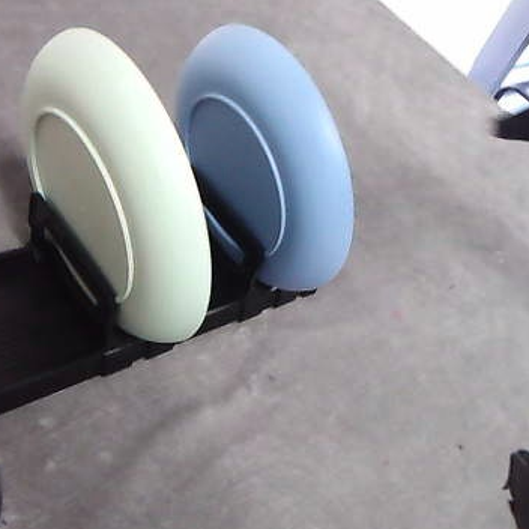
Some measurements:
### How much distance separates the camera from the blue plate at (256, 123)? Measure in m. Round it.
0.43 metres.

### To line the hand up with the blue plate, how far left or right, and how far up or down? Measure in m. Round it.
Left: 0.00 metres, up: 0.03 metres.

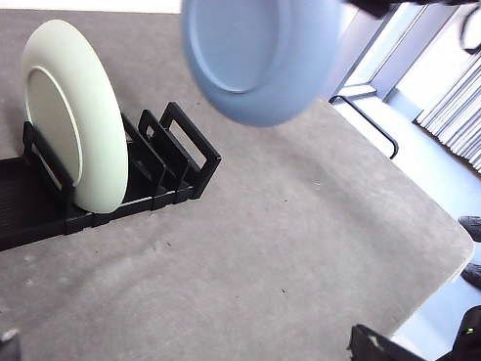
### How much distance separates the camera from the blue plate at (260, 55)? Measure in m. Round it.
0.35 metres.

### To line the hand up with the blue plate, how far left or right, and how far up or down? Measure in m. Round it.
Right: 0.06 metres, up: 0.08 metres.

